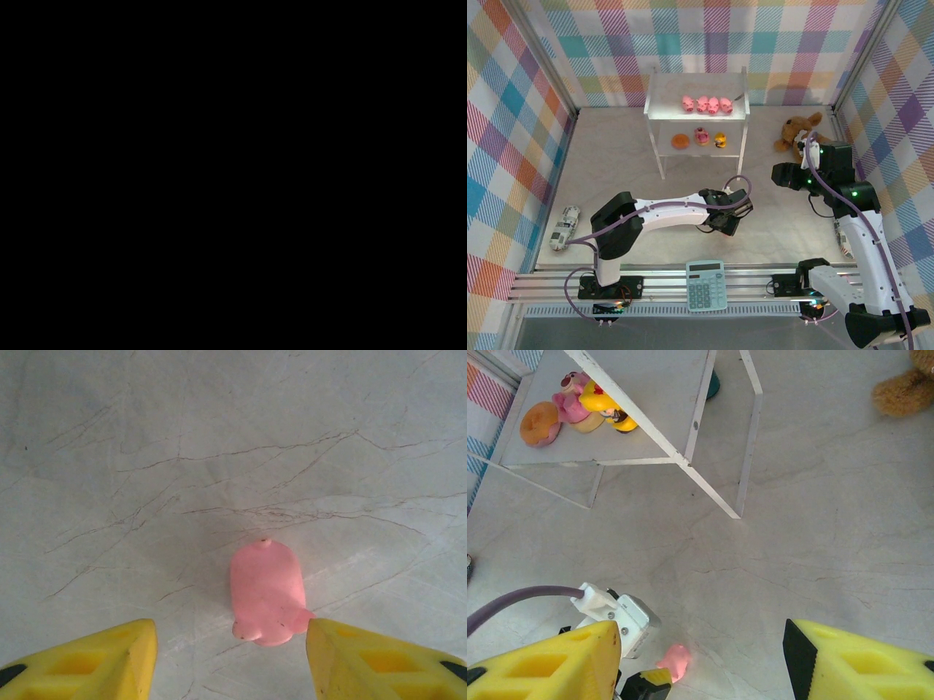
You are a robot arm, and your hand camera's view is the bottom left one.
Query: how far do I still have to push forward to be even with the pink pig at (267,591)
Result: 0.025 metres
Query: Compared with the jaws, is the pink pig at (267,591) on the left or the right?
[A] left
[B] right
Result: [B]
